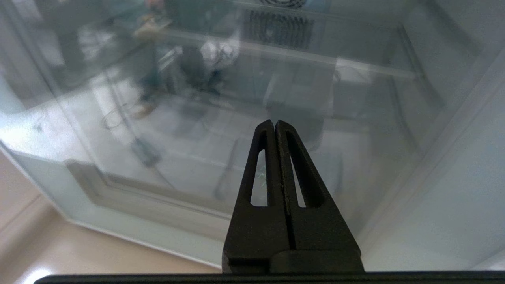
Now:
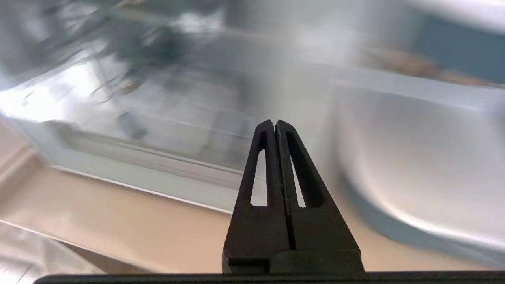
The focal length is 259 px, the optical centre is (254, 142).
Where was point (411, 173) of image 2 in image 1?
out of view
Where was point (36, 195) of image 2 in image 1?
[46, 259]
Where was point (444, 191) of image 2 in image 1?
out of view
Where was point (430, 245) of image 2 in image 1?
out of view
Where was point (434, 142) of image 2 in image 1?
out of view
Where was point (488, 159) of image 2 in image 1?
out of view
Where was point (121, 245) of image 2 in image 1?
out of view
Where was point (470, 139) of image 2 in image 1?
out of view
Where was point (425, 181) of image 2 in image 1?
out of view
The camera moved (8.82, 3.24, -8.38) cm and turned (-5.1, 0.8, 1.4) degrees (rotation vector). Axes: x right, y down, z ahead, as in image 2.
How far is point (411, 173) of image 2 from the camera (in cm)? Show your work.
Same point in image 1: out of view, so can't triangulate
Estimated depth ≈ 43.2 cm
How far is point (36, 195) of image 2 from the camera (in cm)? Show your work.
Same point in image 1: (46, 259)
Lens distortion: small
Corrected for the turn = (46, 259) rotated by (5.1, -0.8, -1.4) degrees = (50, 238)
Disparity in y = 238 − 195 = 43 px
Pixels from centre = 238 − 142 = 96 px
Depth = (focal length × move down − pixels from centre × move ahead) ÷ disparity = (259 × 3.24 − 96 × (-8.38)) ÷ 43 = (839.16 − (-804.48)) ÷ 43 = 1643.64 ÷ 43 = 38.2 cm
